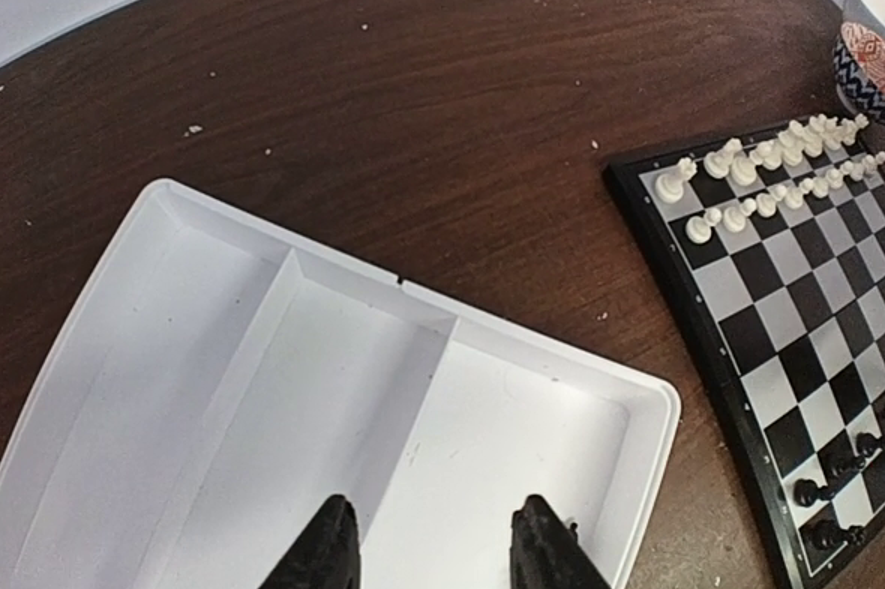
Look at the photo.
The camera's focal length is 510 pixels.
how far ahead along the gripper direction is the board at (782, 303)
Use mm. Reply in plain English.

I'd say 154 millimetres.

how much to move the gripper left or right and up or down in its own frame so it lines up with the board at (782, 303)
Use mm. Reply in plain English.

In the gripper's own frame, pointing the fingers straight at the board at (782, 303) calls for a shift of 205 millimetres to the right and 41 millimetres down.

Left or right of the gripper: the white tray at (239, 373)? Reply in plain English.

Easy: left.

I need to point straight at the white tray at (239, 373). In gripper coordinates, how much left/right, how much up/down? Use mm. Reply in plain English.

It's 92 millimetres to the left and 54 millimetres down.

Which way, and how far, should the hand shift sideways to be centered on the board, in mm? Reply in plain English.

Approximately 205 millimetres to the right.

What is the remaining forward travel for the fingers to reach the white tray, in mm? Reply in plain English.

115 millimetres or so.

